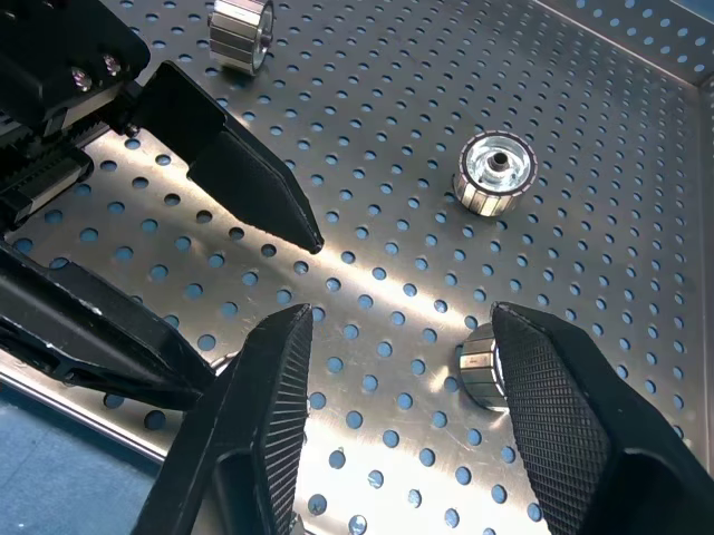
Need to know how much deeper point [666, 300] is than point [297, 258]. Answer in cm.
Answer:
5.5 cm.
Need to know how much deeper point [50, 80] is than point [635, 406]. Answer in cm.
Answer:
3.4 cm.
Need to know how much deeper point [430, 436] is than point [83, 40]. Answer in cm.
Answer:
8.3 cm.
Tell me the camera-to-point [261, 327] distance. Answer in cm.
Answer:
9.3 cm.
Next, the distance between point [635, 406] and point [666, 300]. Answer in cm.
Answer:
25.7 cm.
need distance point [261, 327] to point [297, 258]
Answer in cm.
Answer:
12.4 cm.
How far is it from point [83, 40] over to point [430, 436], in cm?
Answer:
18.7 cm.
